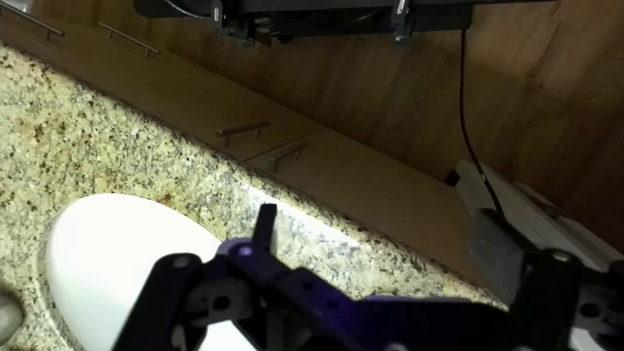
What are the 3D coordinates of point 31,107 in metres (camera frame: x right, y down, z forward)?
(-0.381, -0.096, 0.487)

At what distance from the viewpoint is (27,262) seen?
21.95 inches

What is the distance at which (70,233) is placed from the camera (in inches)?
20.88

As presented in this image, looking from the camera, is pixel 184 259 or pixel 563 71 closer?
pixel 184 259

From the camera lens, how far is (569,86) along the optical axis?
93.6 cm

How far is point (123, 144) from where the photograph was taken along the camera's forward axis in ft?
1.529

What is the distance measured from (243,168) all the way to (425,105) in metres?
0.750

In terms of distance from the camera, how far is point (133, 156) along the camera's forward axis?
46.7 centimetres

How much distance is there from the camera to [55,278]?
56.5 centimetres

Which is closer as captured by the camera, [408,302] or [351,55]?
[408,302]

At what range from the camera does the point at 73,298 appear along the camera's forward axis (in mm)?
565

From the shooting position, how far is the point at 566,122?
0.957 m

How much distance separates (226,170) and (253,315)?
341 millimetres

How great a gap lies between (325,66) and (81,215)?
30.72 inches

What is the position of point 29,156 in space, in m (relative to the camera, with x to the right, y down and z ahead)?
(-0.400, -0.030, 0.507)

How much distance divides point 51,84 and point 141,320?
1.695 feet
